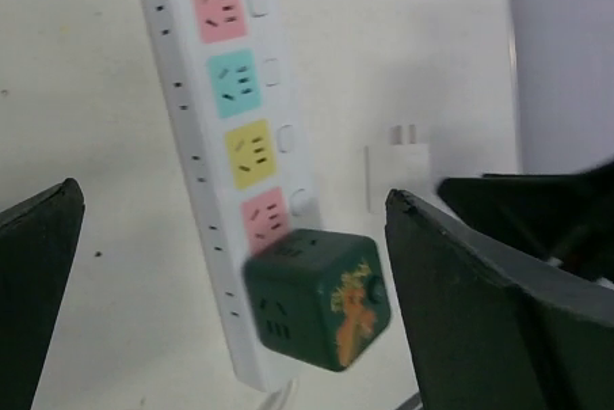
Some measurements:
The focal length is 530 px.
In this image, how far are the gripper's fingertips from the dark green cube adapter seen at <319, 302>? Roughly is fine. Roughly 5in.
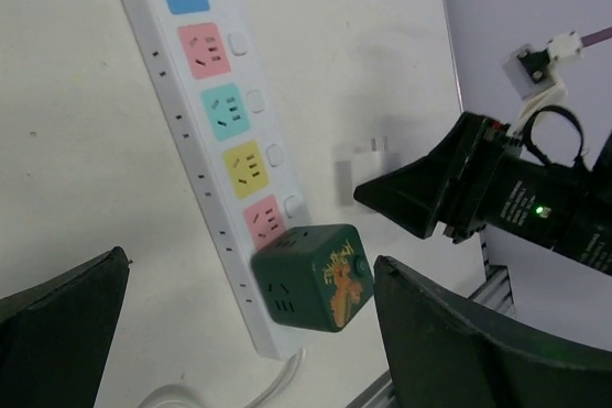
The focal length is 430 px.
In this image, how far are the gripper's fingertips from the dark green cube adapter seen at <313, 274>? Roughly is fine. Roughly 5in.
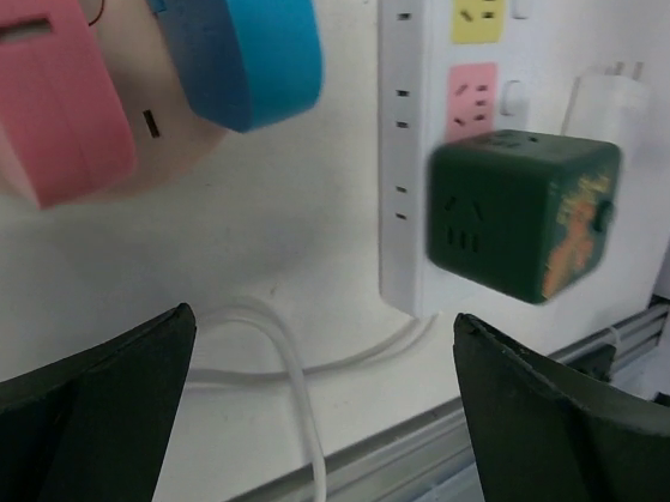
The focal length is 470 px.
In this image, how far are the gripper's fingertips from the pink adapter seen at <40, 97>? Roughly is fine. Roughly 4in.
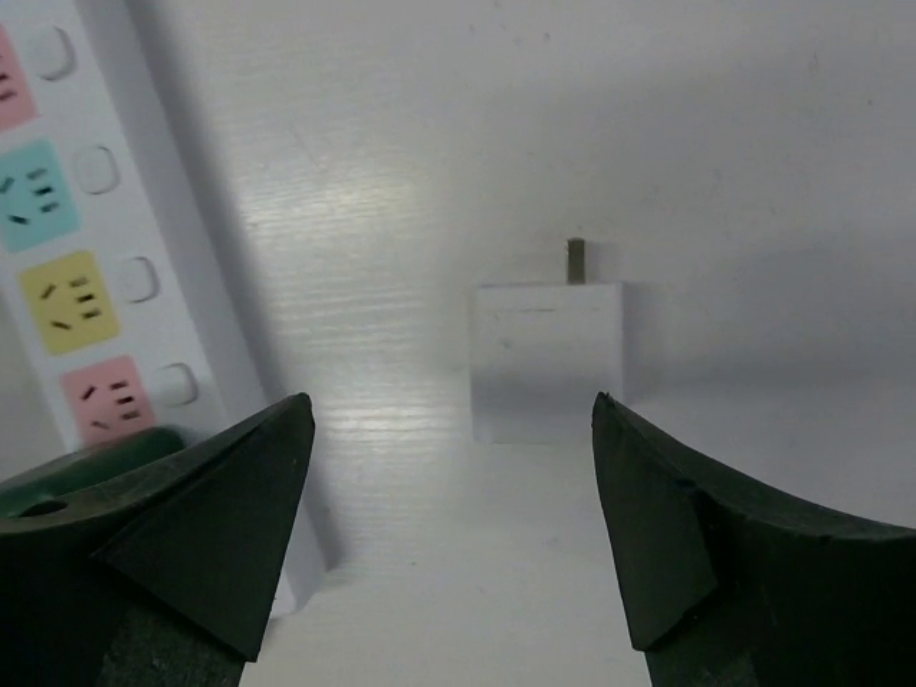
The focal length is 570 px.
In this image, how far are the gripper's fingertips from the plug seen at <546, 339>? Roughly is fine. Roughly 2in.
